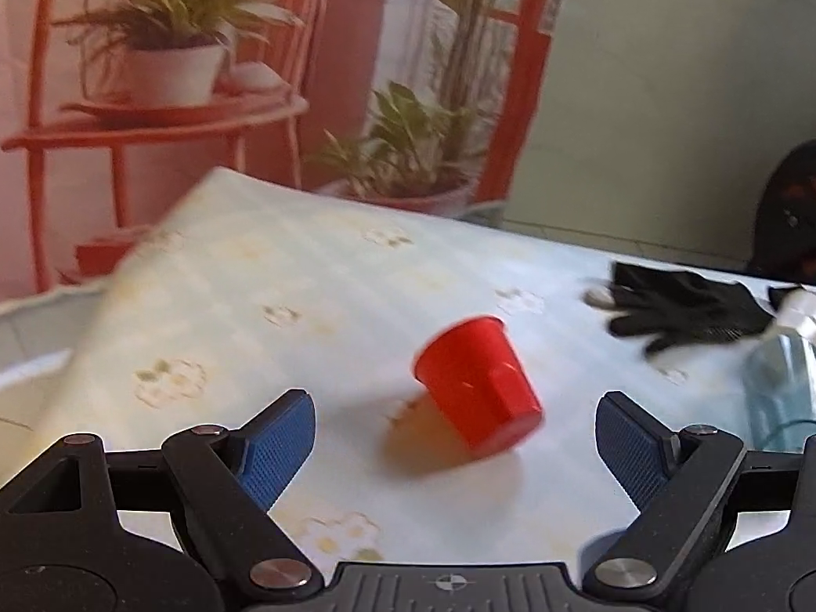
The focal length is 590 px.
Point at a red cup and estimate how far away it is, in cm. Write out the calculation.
Position in the image: (470, 367)
Edges: (448, 328), (507, 447)
Span in pixels = √((507 - 448)² + (447 - 328)²) = 133 px
Physical span ≈ 7.9 cm
Depth = focal length · physical span / span in pixels = 590 · 7.9 / 133 = 35.0 cm
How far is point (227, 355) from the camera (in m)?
0.363
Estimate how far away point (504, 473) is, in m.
0.335
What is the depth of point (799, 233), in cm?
130.8
